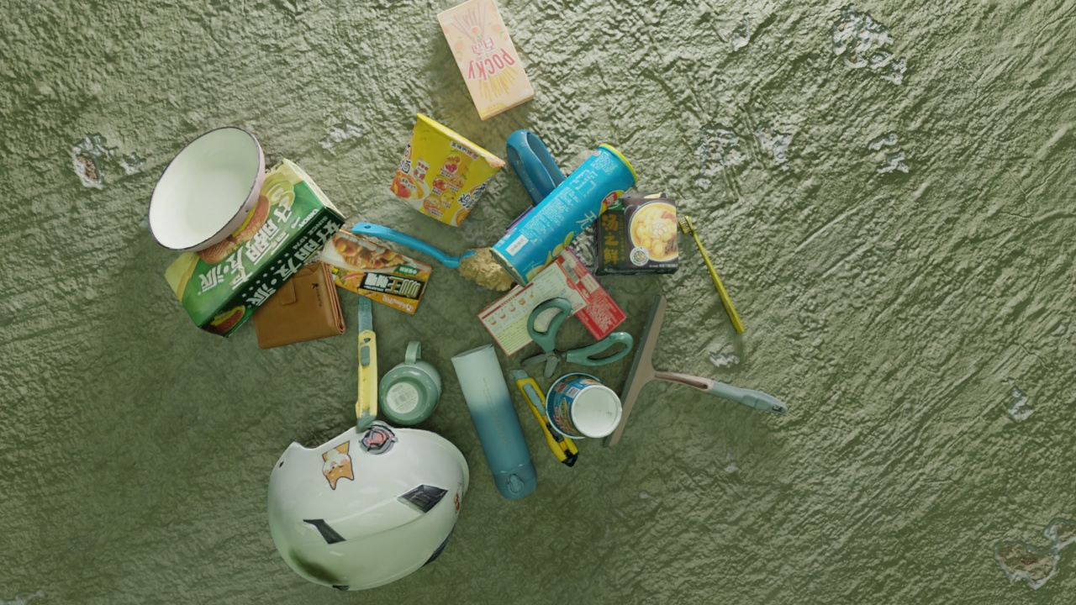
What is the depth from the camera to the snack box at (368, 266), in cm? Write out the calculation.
Opposite edges: (321, 251), (424, 292)
Real span parallel to the image plane ~ 15.9 cm
Apparent span = sqrt((424 - 321)**2 + (292 - 251)**2) = 111 px
Focal length ~ 770 px
Depth = focal length * real span / apparent span = 770 * 15.9 / 111 = 110.3 cm
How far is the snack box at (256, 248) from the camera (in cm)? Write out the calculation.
Opposite edges: (187, 313), (319, 187)
Real span parallel to the image plane ~ 25.0 cm
Apparent span = sqrt((319 - 187)**2 + (313 - 187)**2) = 182 px
Depth = focal length * real span / apparent span = 770 * 25.0 / 182 = 105.8 cm
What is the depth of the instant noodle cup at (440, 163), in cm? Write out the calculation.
Opposite edges: (417, 114), (504, 165)
Real span parallel to the image plane ~ 13.9 cm
Apparent span = sqrt((504 - 417)**2 + (165 - 114)**2) = 101 px
Depth = focal length * real span / apparent span = 770 * 13.9 / 101 = 106.0 cm
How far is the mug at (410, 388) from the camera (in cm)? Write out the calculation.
Opposite edges: (410, 341), (410, 425)
Real span parallel to the image plane ~ 11.8 cm
Apparent span = 425 - 341 = 84 px
Depth = focal length * real span / apparent span = 770 * 11.8 / 84 = 108.2 cm
